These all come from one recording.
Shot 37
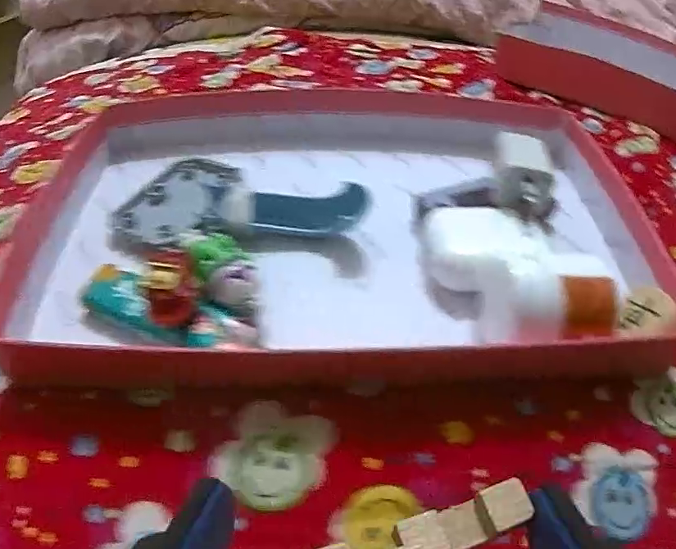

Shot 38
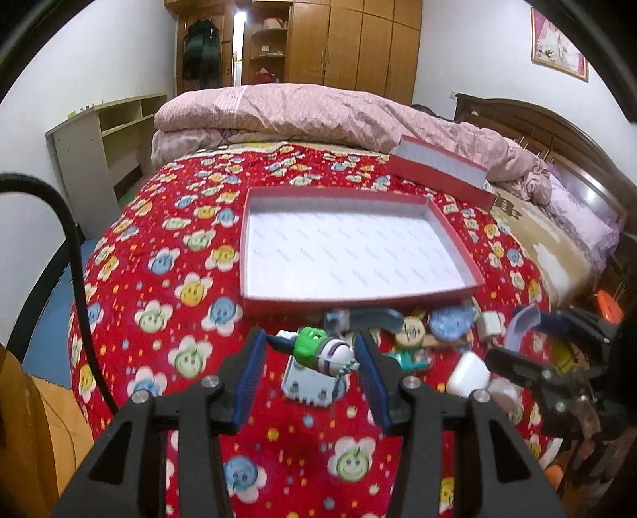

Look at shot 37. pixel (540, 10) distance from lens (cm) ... 54.5
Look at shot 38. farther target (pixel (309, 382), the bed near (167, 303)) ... bed near (167, 303)
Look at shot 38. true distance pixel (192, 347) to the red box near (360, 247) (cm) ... 22.4
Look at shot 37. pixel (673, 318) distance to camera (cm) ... 17.3
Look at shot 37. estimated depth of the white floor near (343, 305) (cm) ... 20.3
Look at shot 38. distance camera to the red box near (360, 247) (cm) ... 30.2
